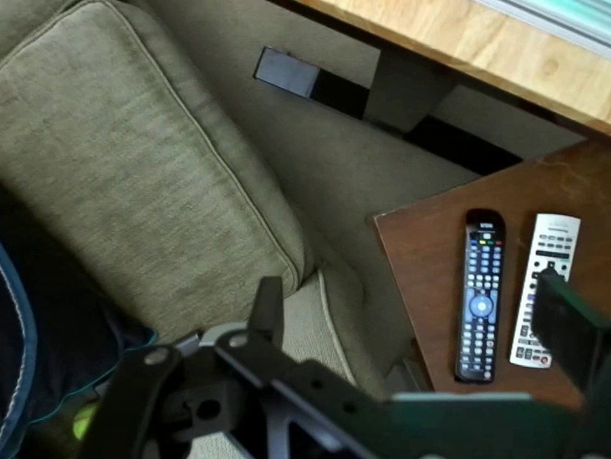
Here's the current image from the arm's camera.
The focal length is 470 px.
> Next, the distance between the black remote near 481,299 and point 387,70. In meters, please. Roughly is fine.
0.32 meters
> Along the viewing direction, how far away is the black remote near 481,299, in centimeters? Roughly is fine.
56 centimeters
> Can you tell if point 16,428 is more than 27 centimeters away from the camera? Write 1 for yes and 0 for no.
1
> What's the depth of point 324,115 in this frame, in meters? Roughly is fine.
1.18 meters
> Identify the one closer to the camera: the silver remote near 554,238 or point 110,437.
point 110,437
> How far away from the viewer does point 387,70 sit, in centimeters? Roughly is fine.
61 centimeters
